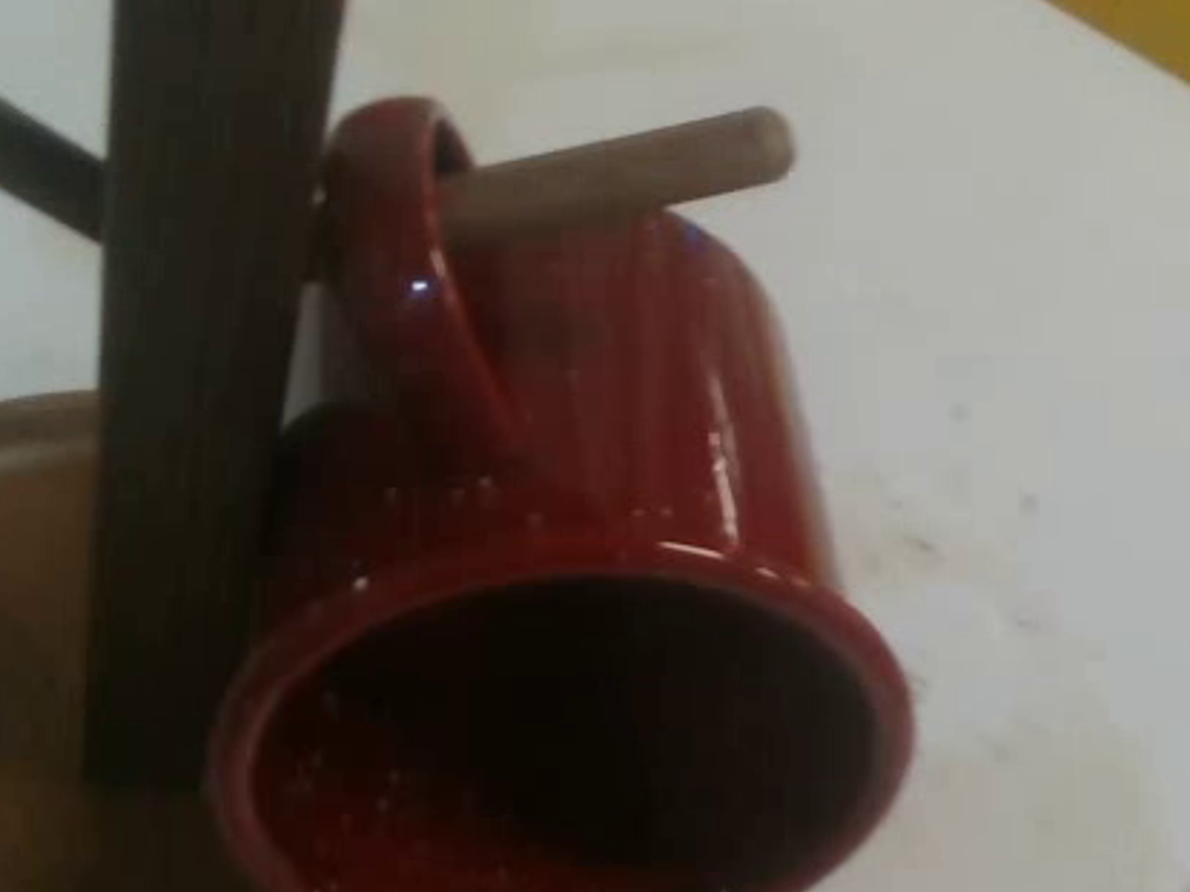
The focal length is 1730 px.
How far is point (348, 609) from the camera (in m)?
0.217
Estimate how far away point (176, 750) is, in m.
0.295
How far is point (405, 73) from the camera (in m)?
0.465
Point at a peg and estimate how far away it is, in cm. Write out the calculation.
Location: (623, 167)
Edges: (442, 216), (792, 141)
Apparent size = sqrt((792 - 442)^2 + (216 - 141)^2) = 358 px
Real size ≈ 4.6 cm
Distance from the camera = focal length * real size / apparent size = 1730 * 4.6 / 358 = 22.2 cm
